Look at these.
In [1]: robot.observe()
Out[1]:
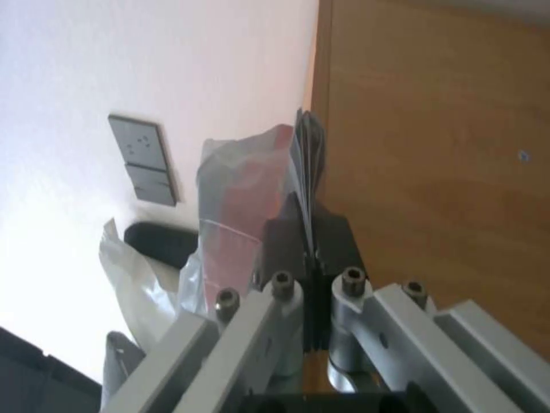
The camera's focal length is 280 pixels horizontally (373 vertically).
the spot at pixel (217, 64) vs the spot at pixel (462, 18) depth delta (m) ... 0.10
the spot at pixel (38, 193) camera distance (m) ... 0.68
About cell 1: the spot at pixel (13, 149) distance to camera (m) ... 0.59
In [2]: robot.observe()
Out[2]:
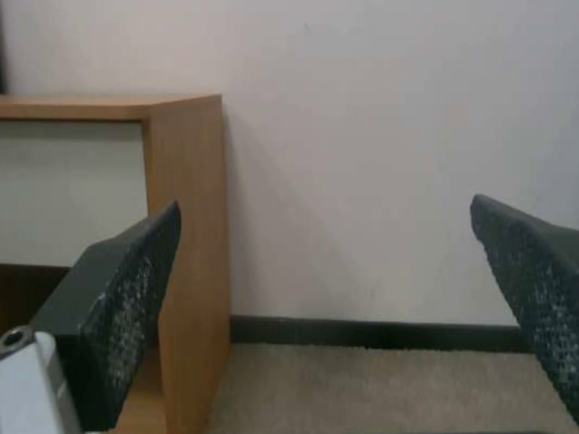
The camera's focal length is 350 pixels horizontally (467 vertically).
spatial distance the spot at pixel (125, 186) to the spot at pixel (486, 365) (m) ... 0.80
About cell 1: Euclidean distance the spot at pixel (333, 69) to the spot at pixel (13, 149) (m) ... 0.70
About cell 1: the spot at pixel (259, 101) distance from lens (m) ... 0.42
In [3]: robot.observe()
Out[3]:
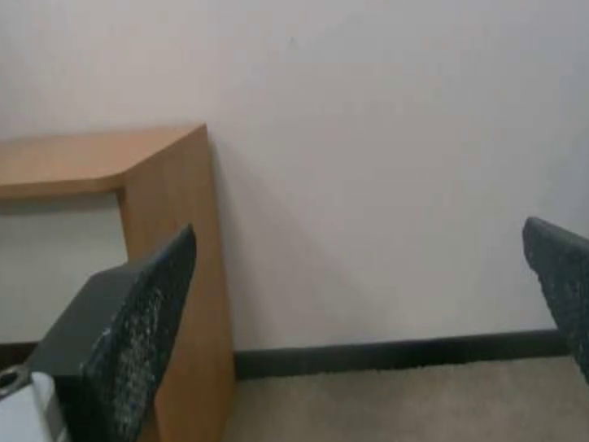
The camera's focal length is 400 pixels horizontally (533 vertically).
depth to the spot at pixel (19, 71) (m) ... 0.79
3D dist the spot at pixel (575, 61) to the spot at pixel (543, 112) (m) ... 0.09
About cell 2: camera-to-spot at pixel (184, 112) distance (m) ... 0.53
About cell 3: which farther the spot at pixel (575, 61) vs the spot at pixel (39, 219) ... spot at pixel (575, 61)
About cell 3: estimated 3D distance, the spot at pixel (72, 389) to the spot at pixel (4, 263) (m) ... 0.55
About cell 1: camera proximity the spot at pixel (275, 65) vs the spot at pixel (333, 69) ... spot at pixel (333, 69)
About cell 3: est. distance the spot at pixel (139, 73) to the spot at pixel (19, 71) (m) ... 0.23
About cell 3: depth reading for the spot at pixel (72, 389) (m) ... 0.08
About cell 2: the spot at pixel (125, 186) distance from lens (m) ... 0.45
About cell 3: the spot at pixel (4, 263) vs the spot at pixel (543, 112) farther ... spot at pixel (543, 112)
